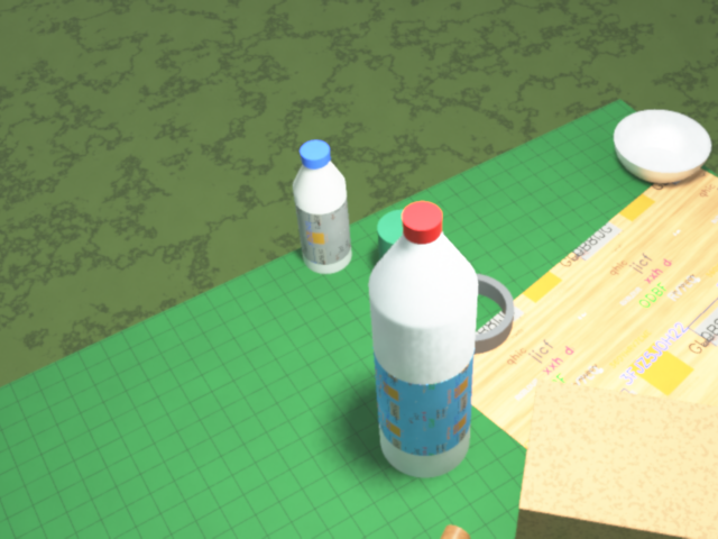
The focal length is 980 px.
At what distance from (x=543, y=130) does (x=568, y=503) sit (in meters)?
1.549

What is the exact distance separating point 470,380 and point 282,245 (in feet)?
4.115

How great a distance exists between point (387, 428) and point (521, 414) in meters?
0.154

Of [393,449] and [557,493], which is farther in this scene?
[393,449]

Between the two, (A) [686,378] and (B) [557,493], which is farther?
(A) [686,378]

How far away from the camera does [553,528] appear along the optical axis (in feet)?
2.791

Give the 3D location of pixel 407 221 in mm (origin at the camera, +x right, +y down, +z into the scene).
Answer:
(36, -35, 730)

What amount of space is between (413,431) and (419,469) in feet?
0.217

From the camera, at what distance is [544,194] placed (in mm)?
1180

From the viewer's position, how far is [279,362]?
1.037 m

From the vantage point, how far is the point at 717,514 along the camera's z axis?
0.822m

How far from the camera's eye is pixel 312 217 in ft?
3.443

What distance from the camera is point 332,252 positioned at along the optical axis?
42.95 inches

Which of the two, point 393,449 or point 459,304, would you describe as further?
point 393,449

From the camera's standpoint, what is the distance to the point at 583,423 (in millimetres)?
889

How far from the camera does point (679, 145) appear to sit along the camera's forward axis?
1.208m

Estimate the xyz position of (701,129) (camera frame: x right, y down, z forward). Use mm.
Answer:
(416, -169, 1180)
